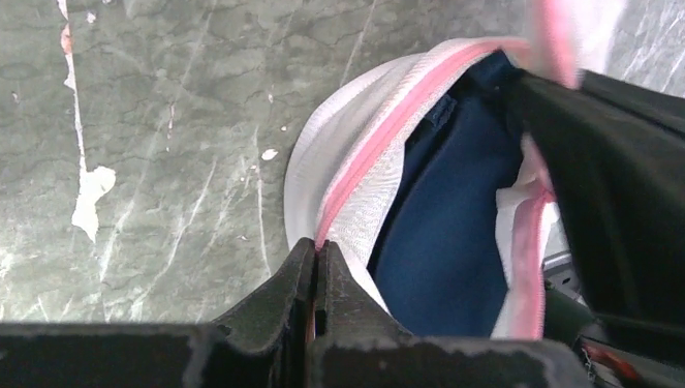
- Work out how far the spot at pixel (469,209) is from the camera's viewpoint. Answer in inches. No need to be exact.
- The spot at pixel (469,209) has a depth from the camera of 8 in.
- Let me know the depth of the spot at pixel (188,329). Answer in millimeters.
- The camera sees the spot at pixel (188,329) at a depth of 35 mm.
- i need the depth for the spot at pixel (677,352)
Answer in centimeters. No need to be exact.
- In this image, the depth of the spot at pixel (677,352) is roughly 11 cm.
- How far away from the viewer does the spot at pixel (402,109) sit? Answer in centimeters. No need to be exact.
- The distance from the camera to the spot at pixel (402,109) is 14 cm.
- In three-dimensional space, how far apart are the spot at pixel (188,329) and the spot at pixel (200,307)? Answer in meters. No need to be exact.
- The distance separating the spot at pixel (188,329) and the spot at pixel (200,307) is roughly 0.22 m.
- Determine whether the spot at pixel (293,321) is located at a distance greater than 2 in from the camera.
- yes
